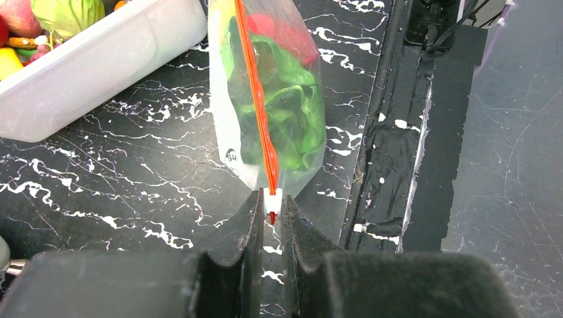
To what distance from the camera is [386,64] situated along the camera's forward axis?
44.3 centimetres

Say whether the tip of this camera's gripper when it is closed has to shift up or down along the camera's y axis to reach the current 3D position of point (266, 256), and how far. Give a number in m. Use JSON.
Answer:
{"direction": "down", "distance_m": 0.114}

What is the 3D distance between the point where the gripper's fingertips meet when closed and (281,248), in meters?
0.272

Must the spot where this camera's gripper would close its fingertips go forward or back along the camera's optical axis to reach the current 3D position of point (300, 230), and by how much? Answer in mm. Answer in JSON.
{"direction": "back", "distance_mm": 56}

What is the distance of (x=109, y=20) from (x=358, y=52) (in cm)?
35.0

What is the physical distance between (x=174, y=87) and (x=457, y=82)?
445mm

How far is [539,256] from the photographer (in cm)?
35.8

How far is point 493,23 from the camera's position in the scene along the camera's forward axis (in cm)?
43.2

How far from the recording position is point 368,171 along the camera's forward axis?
1.351 ft

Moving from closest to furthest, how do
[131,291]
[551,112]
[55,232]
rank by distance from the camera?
[131,291] < [551,112] < [55,232]

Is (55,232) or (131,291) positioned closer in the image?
(131,291)

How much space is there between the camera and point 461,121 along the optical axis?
1.334ft

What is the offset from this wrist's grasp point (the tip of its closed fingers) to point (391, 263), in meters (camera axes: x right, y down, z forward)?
(0.015, -0.007, -0.116)

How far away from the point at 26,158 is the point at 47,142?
1.80 inches

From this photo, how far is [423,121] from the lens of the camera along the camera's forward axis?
41.4 cm

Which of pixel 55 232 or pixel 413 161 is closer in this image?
pixel 413 161

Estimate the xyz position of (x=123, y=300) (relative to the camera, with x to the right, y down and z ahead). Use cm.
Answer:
(-1.7, 1.5, 3.1)

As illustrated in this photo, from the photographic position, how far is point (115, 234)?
0.438 m

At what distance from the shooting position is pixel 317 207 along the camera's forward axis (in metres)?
0.407

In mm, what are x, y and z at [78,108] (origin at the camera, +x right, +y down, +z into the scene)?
(-321, -86, 460)

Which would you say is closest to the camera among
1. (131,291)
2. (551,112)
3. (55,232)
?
(131,291)

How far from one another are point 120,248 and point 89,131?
208mm

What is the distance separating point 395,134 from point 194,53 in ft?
1.166

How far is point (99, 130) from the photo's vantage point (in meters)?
0.485

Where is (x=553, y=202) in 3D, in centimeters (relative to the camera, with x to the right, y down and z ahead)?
(36.1, 5.3, 37.0)

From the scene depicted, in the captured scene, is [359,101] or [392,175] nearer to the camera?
[392,175]

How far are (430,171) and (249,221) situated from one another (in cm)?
37.0
